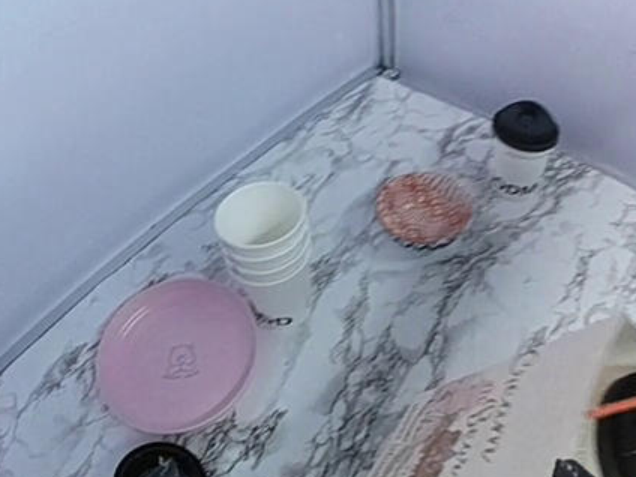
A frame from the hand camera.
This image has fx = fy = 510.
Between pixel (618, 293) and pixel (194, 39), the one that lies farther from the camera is pixel (194, 39).
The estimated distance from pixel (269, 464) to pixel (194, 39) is 526 mm.
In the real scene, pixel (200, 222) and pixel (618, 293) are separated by 568 mm, point to point.
